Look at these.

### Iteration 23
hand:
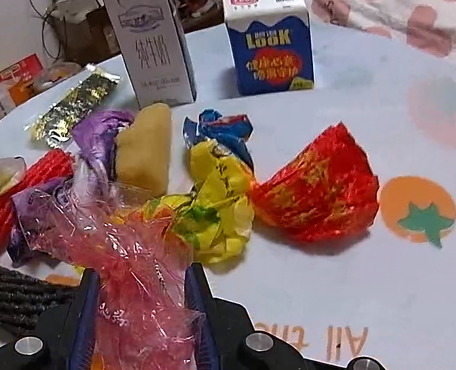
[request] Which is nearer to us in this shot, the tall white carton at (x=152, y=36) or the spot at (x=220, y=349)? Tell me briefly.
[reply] Should be the spot at (x=220, y=349).
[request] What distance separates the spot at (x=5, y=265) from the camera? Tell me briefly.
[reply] It's 21.6 centimetres away.
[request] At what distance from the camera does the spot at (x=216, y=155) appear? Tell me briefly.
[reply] I'd say 20.1 centimetres.
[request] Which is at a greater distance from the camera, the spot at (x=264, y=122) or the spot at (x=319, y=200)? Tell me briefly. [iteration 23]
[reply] The more distant is the spot at (x=264, y=122).

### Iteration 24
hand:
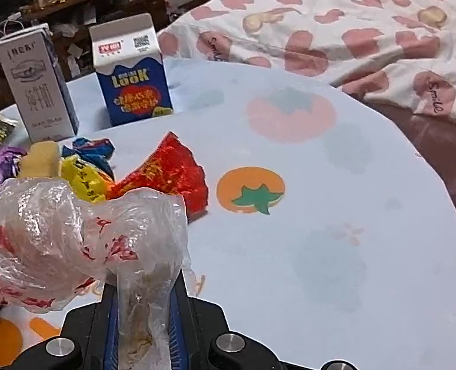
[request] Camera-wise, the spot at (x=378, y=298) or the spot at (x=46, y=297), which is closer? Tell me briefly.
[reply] The spot at (x=46, y=297) is closer to the camera.
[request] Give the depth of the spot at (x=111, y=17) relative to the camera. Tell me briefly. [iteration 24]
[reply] Maybe 206.0 centimetres.
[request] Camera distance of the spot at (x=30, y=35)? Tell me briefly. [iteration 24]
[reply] Maybe 30.2 centimetres.
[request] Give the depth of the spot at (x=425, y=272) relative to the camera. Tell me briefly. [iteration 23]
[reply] 17.9 centimetres or so.
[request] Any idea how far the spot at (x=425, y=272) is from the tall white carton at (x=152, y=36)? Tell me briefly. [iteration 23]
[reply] Somewhere around 27.3 centimetres.
